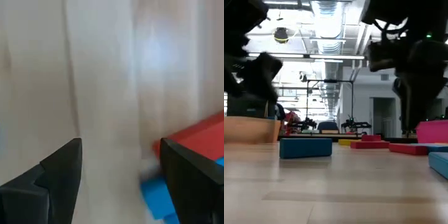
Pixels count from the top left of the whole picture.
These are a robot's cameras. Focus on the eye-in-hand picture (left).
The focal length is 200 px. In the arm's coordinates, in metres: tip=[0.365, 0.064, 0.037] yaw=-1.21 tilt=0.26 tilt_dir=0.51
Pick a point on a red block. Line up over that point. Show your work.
Red block: at (216, 133)
Going straight down, the gripper lands at: (117, 132)
Gap right in the image ≈ 0.066 m
Gap up in the image ≈ 0.003 m
Image right, in the arm's axes = (cos(yaw), sin(yaw)) = (cos(-1.21), sin(-1.21)) = (0.353, -0.936)
Image up, in the arm's axes = (-sin(yaw), cos(yaw)) = (0.936, 0.353)
Move = gap right × image right + gap up × image up = 0.066 × (0.353, -0.936) + 0.003 × (0.936, 0.353) = (0.026, -0.061) m
New position = tip + move = (0.365, 0.064) + (0.026, -0.061) = (0.391, 0.003) m
Length of the move = √(0.026² + (-0.061)²) = 0.066 m
Lined up before the move (within 0.02 m)? 0.066 ≥ 0.02, so no
